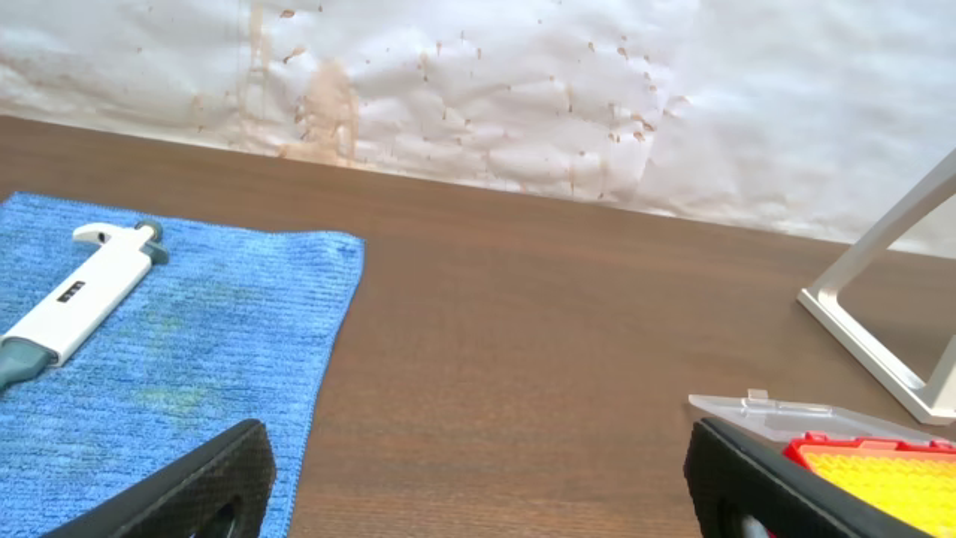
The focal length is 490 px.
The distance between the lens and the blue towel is 33.4 cm.
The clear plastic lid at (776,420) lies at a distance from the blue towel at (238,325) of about 38.6 cm.
